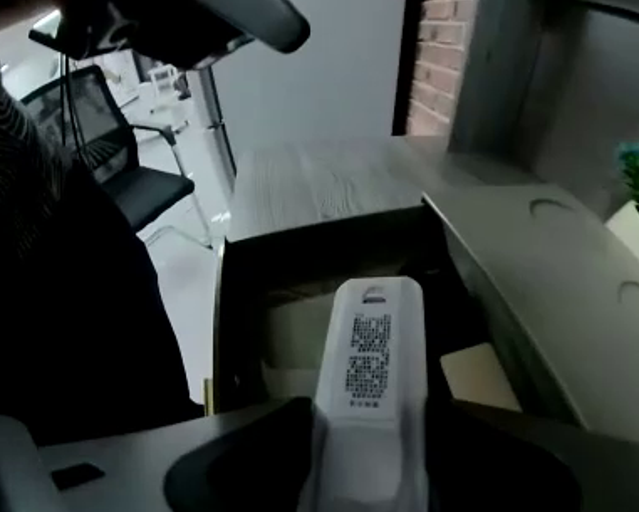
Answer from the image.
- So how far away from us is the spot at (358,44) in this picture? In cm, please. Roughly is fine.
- 57 cm
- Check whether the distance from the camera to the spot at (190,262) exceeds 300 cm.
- No
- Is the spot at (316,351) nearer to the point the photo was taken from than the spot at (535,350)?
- No
